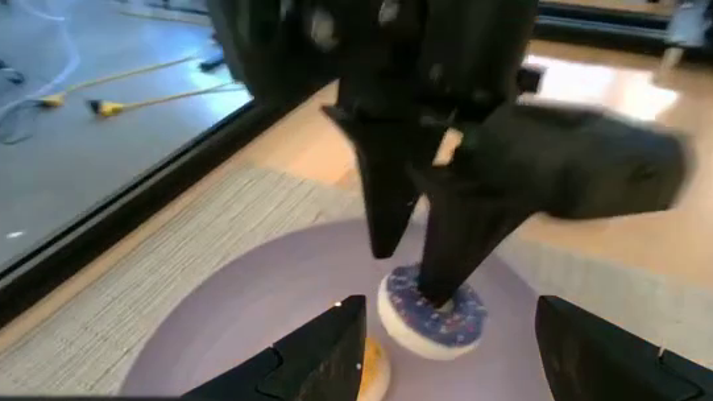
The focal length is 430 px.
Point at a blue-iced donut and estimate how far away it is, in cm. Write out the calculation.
Pixel: (436, 331)
Edge pixels: (379, 296), (482, 334)
Size in the image = √((482 − 379)² + (334 − 296)²) = 110 px
Actual size ≈ 4.7 cm
Distance from the camera = focal length × actual size / size in the image = 430 × 4.7 / 110 = 18.4 cm
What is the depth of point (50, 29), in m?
3.157
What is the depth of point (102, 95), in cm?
240.4
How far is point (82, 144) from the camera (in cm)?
205.0
